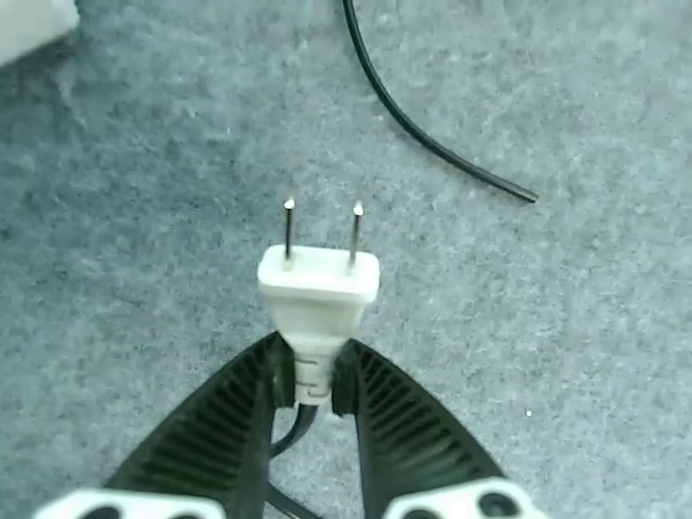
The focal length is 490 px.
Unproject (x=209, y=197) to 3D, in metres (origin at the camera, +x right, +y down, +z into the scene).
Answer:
(-0.053, -0.022, 0.172)

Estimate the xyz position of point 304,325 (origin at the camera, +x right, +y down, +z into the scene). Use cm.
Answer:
(-1.2, 1.5, 11.1)

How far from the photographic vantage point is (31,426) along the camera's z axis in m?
0.173

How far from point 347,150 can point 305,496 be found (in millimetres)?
128

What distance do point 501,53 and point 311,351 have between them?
5.05 inches

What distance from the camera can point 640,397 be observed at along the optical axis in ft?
0.614

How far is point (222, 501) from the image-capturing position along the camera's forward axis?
0.254 ft

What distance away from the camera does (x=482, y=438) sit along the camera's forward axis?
0.185 meters

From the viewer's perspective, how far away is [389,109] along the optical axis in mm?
173

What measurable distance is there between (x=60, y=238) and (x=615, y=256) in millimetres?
200

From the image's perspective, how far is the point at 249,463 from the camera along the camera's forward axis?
0.283 feet

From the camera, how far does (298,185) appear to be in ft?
0.568

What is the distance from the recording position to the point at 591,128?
0.588 feet

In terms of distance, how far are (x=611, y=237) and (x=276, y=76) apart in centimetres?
13.5

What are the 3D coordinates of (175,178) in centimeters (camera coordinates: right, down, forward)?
(-6.4, -2.8, 17.1)

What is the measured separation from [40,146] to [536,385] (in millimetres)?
197

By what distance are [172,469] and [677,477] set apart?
0.197 meters

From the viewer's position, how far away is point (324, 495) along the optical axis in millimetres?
182
